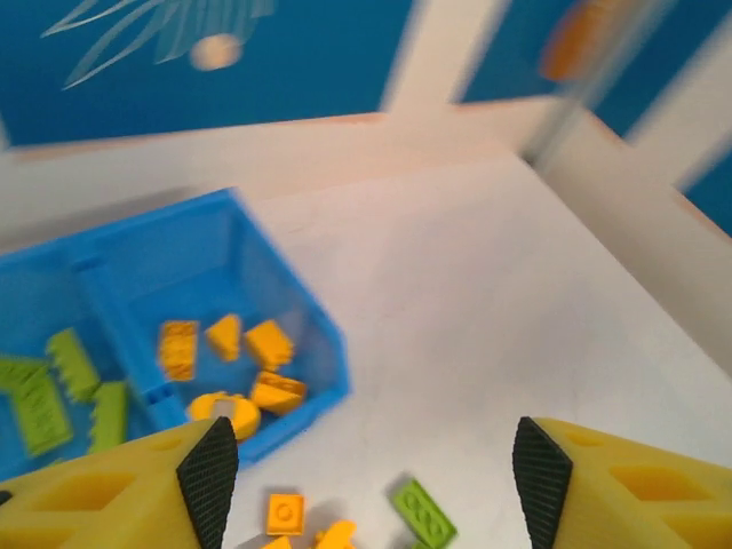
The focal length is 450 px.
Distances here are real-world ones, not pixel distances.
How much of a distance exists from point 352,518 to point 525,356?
30.3 cm

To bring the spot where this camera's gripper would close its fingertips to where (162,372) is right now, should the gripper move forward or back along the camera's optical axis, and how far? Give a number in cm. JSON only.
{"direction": "forward", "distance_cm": 24.7}

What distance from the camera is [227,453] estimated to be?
90 mm

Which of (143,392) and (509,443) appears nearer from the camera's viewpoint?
(143,392)

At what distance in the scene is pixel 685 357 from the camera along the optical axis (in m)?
0.666

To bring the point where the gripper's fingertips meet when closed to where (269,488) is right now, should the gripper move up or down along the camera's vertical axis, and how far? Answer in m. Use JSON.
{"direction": "down", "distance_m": 0.164}

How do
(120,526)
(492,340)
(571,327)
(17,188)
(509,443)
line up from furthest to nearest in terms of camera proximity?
(571,327), (492,340), (509,443), (17,188), (120,526)

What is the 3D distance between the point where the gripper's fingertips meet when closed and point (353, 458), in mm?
387

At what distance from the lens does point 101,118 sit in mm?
427

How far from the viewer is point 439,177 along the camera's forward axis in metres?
0.767

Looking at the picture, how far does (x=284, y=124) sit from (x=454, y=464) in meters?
0.434

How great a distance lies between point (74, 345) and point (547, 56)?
738 millimetres

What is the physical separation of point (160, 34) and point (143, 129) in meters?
0.101

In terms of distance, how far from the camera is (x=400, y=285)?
60.2 centimetres

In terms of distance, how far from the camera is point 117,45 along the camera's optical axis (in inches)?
15.11

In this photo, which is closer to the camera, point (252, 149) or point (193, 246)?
point (193, 246)

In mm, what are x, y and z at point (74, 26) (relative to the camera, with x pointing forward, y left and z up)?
(358, 235, 199)

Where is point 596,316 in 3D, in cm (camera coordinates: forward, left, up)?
(66.6, -34.2, -6.3)

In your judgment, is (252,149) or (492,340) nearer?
(252,149)

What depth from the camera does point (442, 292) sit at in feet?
2.015

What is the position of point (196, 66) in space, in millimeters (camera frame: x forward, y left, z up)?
(434, 166, 201)

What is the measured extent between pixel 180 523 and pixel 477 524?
450 millimetres

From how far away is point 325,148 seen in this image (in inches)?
23.96

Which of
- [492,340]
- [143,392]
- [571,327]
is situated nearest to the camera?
[143,392]

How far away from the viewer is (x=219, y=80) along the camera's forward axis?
0.456 m

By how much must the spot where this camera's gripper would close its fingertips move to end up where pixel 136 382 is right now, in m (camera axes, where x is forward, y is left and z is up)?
(0.238, 0.172, -0.046)

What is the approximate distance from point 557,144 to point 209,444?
0.904 metres
